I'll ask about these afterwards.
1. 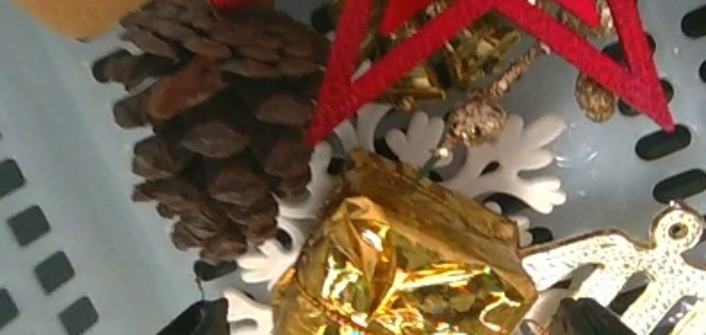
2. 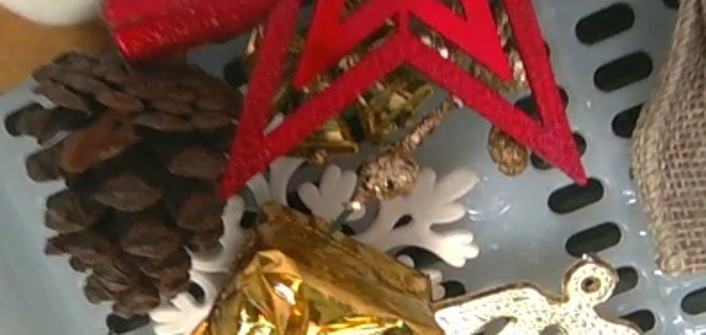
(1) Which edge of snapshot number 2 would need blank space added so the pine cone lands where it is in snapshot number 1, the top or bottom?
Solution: bottom
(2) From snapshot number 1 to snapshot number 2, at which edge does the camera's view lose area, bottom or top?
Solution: bottom
